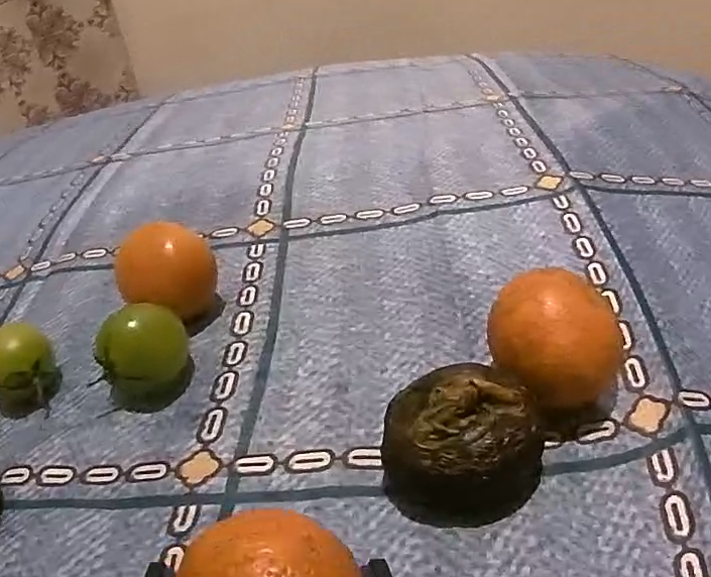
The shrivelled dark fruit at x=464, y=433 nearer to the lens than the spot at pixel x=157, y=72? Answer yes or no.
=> yes
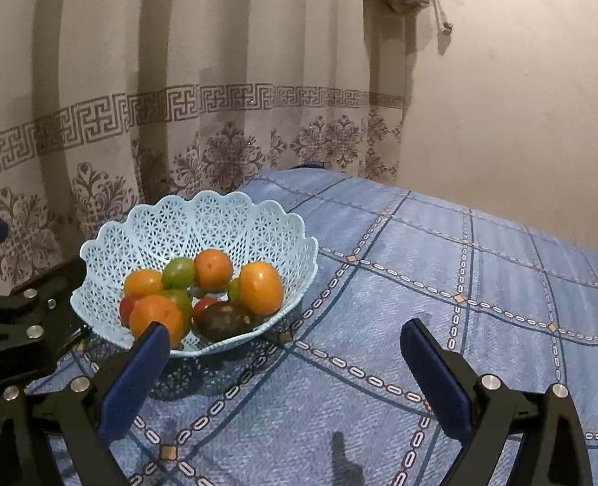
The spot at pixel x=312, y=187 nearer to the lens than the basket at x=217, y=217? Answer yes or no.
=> no
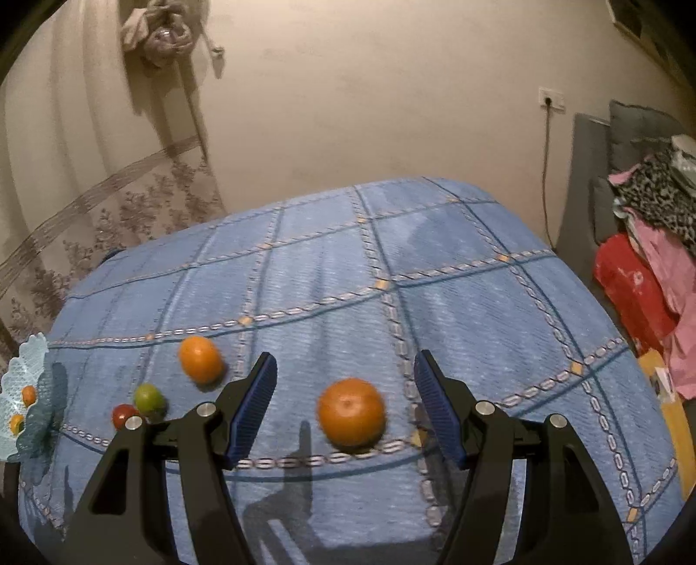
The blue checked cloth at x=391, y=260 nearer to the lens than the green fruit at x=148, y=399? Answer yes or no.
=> no
